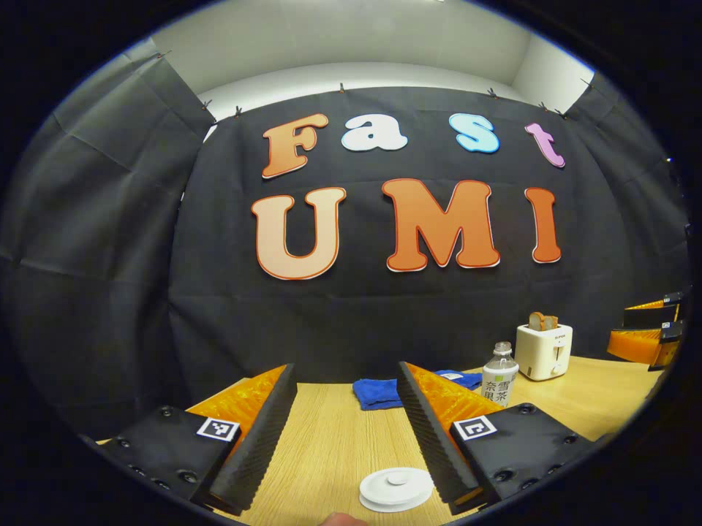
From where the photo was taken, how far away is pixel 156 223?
55.4 centimetres

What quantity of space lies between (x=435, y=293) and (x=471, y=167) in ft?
1.704

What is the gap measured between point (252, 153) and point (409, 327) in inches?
37.53

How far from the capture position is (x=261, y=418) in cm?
7.2

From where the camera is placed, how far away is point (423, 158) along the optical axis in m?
0.724

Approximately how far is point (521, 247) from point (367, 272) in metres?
0.515

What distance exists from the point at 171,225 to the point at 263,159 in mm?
452

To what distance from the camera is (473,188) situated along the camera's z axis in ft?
2.200

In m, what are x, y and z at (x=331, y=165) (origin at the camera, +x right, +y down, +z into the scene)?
(-0.065, -0.389, 0.755)

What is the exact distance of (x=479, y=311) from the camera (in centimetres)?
63.2

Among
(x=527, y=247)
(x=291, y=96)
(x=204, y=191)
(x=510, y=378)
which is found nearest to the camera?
(x=510, y=378)

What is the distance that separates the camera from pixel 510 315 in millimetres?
595

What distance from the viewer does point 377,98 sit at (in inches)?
31.49

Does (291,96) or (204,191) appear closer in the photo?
(204,191)

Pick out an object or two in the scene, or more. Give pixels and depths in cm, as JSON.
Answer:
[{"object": "bottle", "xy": [501, 383], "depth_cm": 24.5}]

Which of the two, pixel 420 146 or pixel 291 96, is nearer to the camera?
pixel 420 146

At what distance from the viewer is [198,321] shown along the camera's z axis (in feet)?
2.072

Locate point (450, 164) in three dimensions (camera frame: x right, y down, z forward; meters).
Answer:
(0.353, -0.399, 0.709)
